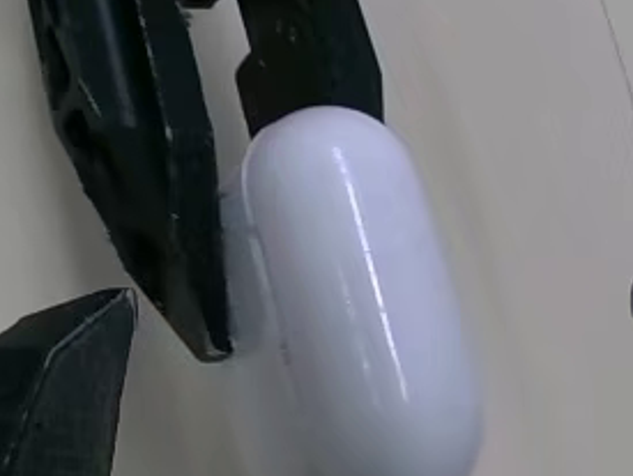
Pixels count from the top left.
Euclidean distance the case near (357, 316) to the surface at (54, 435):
2 inches.
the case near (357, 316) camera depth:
4 inches.
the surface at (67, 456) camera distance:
3 inches.
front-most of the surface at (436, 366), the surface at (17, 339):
The surface at (17, 339).
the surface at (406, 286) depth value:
4 inches.
